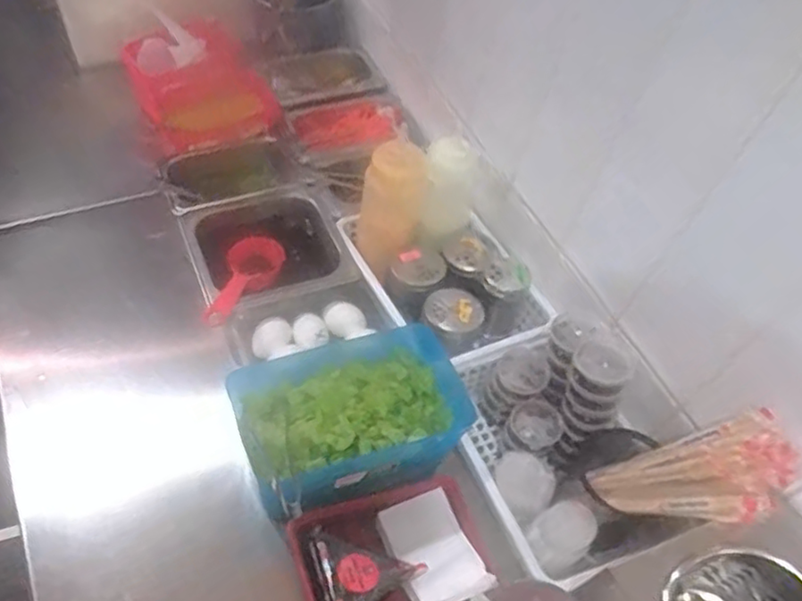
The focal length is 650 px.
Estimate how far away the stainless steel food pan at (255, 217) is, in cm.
79.7
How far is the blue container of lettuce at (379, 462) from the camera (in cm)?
65.5
